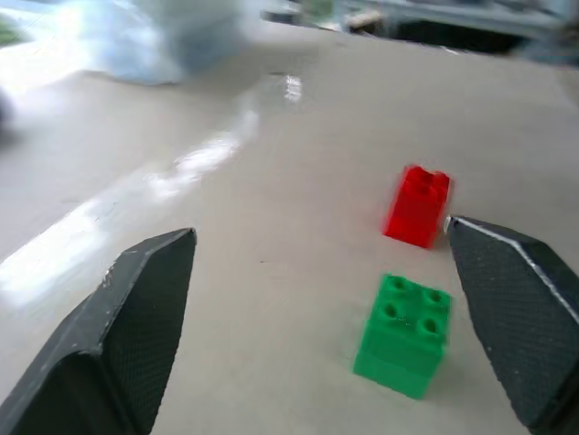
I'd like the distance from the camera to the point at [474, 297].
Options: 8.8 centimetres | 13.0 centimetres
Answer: 8.8 centimetres
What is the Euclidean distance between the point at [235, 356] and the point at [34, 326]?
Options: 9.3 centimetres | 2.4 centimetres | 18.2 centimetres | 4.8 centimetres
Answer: 9.3 centimetres
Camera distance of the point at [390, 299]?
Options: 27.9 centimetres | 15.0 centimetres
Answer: 15.0 centimetres
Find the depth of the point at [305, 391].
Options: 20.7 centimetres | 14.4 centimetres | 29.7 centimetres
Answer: 14.4 centimetres
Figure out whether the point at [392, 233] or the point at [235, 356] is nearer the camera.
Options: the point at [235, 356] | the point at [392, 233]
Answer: the point at [235, 356]
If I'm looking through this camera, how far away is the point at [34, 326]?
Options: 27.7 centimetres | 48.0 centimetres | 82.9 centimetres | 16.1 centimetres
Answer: 16.1 centimetres
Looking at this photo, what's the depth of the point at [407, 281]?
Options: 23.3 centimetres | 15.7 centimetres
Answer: 15.7 centimetres
